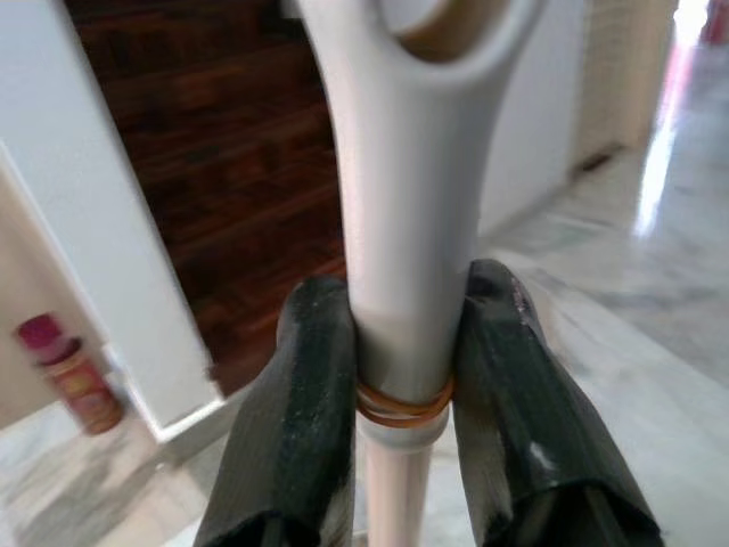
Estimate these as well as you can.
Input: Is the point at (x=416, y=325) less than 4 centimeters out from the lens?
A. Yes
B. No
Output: B. No
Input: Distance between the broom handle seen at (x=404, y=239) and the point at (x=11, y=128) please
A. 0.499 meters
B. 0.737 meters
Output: B. 0.737 meters
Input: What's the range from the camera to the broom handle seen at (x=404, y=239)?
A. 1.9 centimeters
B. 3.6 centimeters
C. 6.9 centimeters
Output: C. 6.9 centimeters
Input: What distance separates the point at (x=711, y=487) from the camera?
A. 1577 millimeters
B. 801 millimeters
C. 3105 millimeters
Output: B. 801 millimeters
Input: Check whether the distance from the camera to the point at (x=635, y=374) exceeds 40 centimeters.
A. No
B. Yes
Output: B. Yes
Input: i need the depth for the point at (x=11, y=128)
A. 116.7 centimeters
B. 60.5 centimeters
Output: B. 60.5 centimeters
